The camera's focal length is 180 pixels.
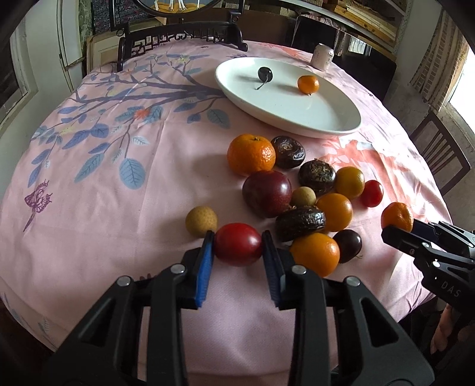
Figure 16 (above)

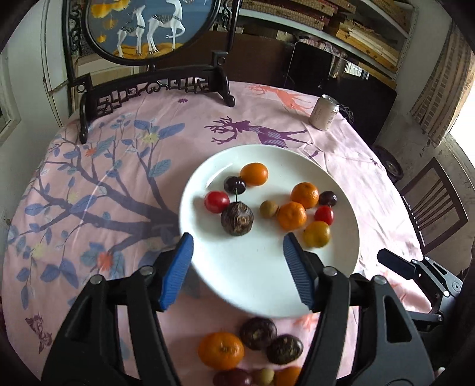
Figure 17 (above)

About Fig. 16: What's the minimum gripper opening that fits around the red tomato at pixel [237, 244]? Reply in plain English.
About 2.9 cm across.
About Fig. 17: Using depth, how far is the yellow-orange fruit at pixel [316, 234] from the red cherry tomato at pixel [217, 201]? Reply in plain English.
It comes to 13.2 cm.
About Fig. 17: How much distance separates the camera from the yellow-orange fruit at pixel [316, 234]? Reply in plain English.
Looks like 21.2 cm.
